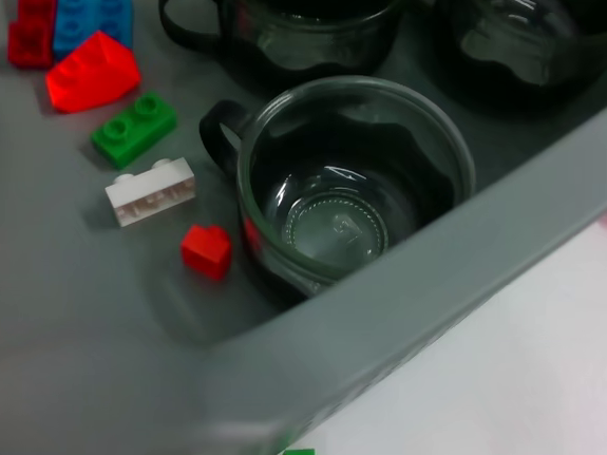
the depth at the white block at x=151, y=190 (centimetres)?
23.8 cm

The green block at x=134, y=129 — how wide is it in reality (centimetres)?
1.7 cm

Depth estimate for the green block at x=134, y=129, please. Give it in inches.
10.0 in

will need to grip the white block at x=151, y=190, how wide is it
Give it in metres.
0.017 m

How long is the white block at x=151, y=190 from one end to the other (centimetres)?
3.2 cm

